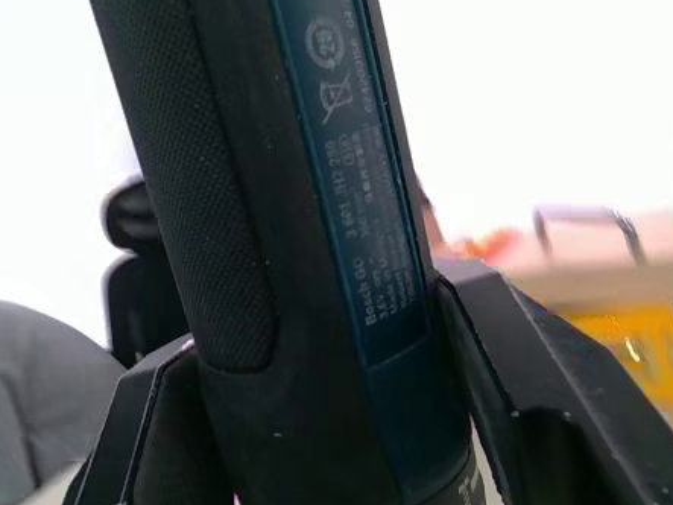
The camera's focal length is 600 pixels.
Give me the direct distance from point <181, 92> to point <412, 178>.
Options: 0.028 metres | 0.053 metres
0.028 metres
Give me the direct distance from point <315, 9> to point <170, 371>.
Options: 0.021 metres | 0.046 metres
0.046 metres
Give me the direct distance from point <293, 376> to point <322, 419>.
0.006 metres
